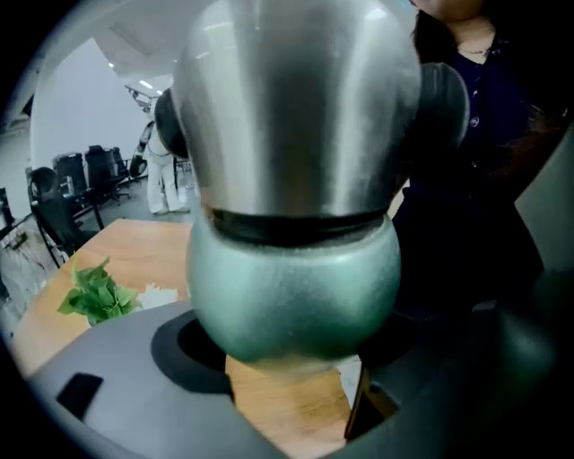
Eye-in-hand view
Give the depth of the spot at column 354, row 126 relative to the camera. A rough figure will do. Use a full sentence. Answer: The distance from the camera to the spot at column 354, row 126 comes out to 3 centimetres.
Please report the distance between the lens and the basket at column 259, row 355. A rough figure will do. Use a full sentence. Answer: I'd need a view that shows the basket, and this one doesn't.
